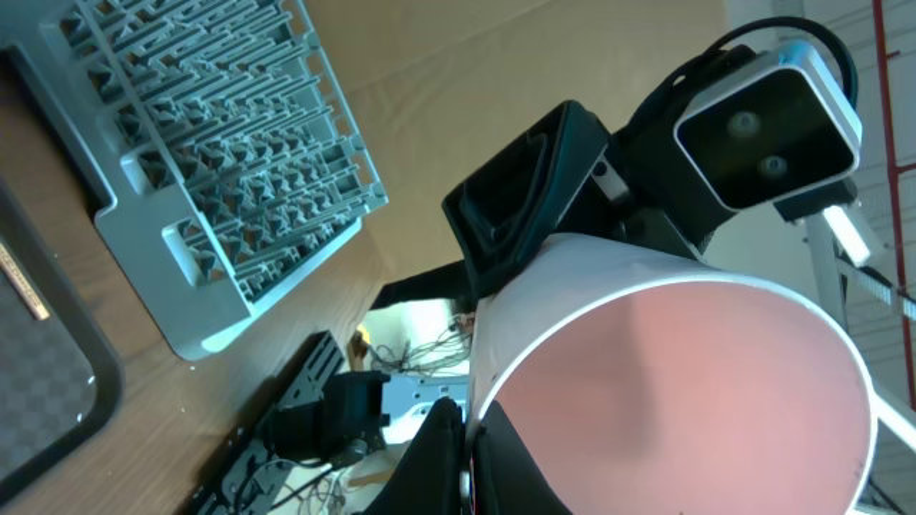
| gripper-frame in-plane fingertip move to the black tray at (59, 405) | left: 31.2 cm; down: 18.8 cm |
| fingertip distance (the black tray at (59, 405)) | 41.5 cm |
